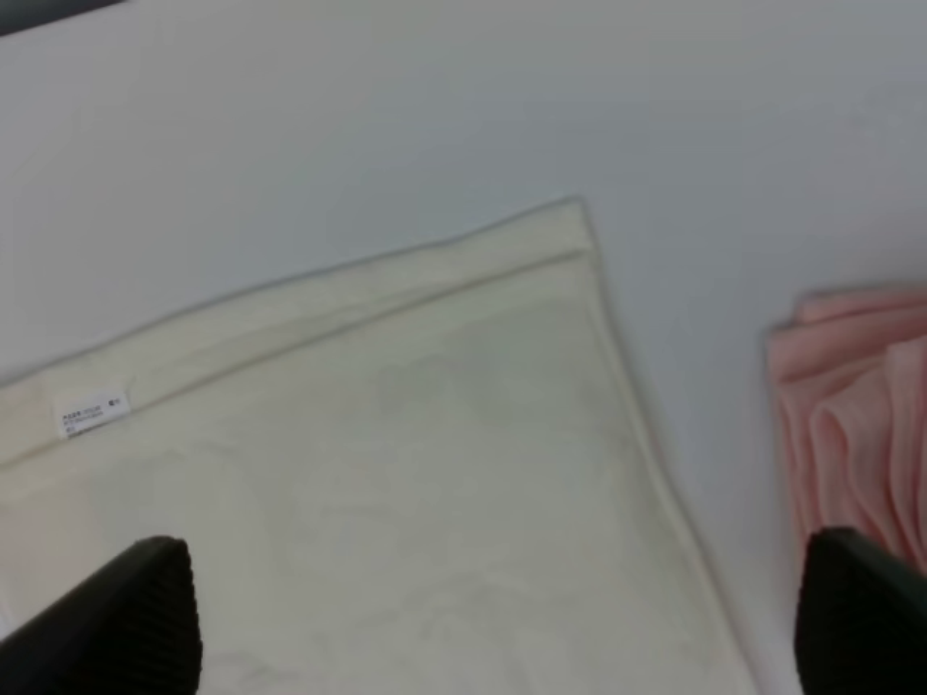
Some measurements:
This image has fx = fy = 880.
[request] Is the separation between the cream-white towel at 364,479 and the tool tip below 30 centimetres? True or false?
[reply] True
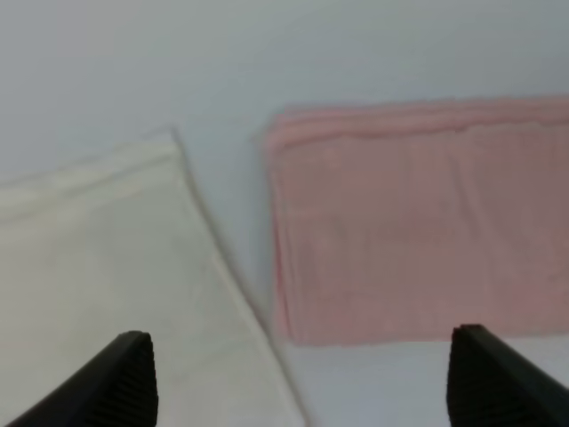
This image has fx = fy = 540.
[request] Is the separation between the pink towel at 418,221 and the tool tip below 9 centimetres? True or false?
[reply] False
